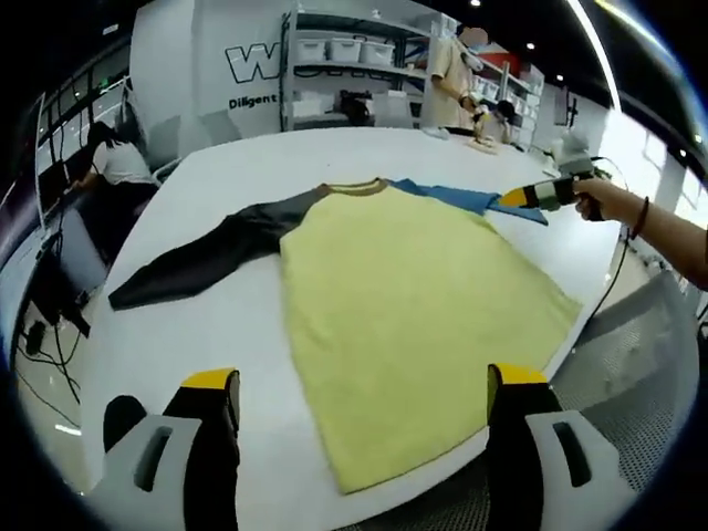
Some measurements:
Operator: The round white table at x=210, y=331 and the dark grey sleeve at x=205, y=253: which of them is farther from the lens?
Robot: dark grey sleeve
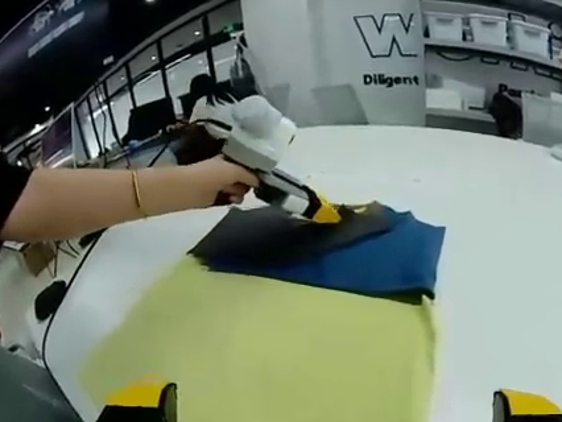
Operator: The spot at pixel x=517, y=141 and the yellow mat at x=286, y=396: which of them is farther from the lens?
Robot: spot at pixel x=517, y=141
